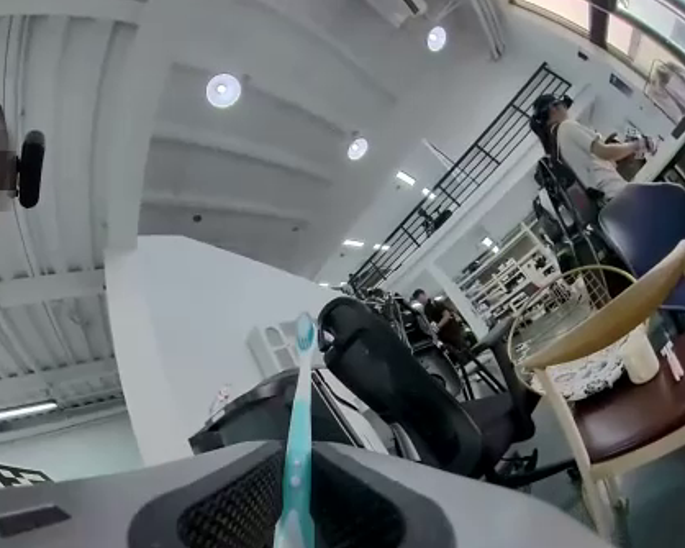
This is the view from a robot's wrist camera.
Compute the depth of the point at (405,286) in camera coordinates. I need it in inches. 242.1 inches
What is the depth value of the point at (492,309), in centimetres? 509.7 centimetres
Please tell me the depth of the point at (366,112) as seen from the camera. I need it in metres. 5.758 metres
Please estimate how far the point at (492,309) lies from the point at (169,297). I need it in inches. 230.7 inches
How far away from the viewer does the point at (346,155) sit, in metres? 6.428 metres
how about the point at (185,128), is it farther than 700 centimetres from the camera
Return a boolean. false
